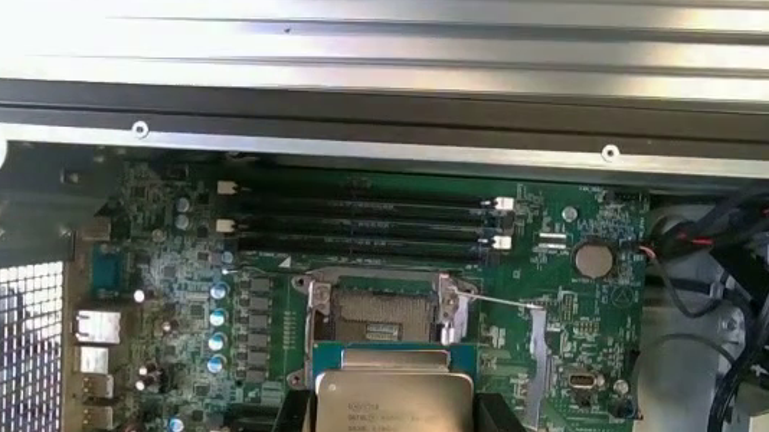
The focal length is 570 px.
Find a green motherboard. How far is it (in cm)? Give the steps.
Pixel: (218, 242)
Edges: (127, 310), (639, 321)
Apparent size = sqrt((639 - 127)^2 + (321 - 310)^2) = 512 px
Real size ≈ 28.3 cm
Depth = focal length * real size / apparent size = 570 * 28.3 / 512 = 31.5 cm
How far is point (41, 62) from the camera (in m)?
0.343
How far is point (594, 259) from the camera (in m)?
0.307
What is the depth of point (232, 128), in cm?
16.7
